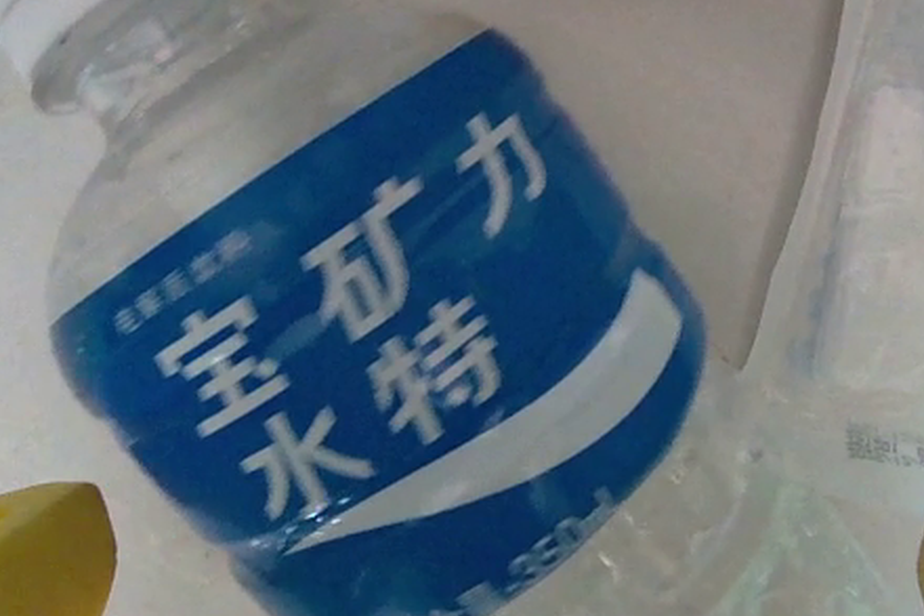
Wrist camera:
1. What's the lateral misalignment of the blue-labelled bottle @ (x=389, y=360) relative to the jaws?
1.2 cm to the left
